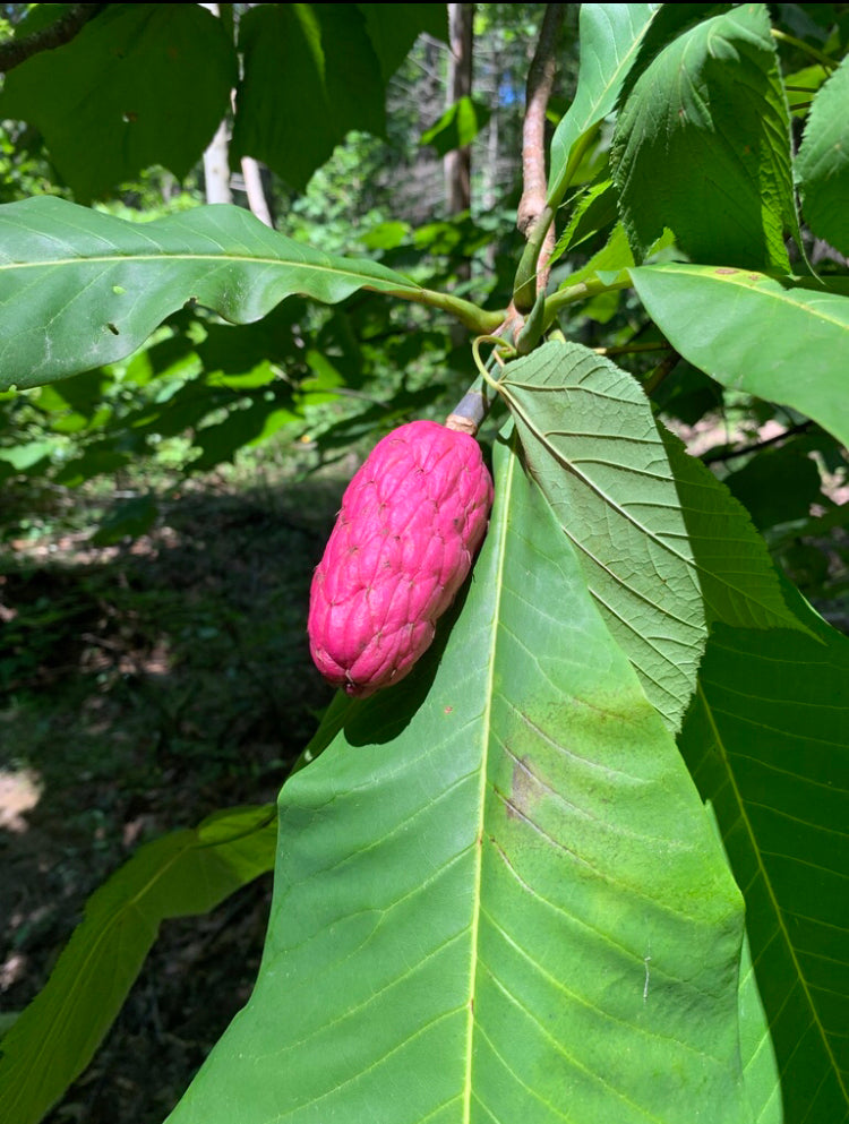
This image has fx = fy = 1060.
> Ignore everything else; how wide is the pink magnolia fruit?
around 45 mm
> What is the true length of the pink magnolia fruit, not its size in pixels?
around 91 mm
